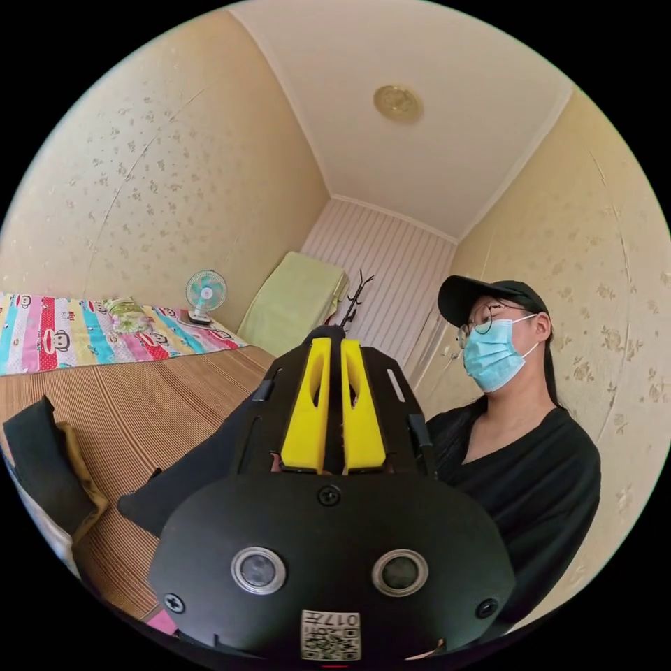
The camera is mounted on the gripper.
How far into the scene is the spot at pixel (306, 195), counting from the camera? Roughly is fine.
230 centimeters.
The spot at pixel (205, 250) and the spot at pixel (288, 342): which one is nearer to the camera?
The spot at pixel (205, 250).
Give me the range from the camera to the spot at pixel (320, 300). Roughly is fine.
246 centimeters.
Distance of the spot at pixel (214, 212) from the lens? Roughly is fine.
134 centimeters.
Which one is closer up, the spot at pixel (203, 297) or the spot at pixel (444, 212)?
The spot at pixel (203, 297).
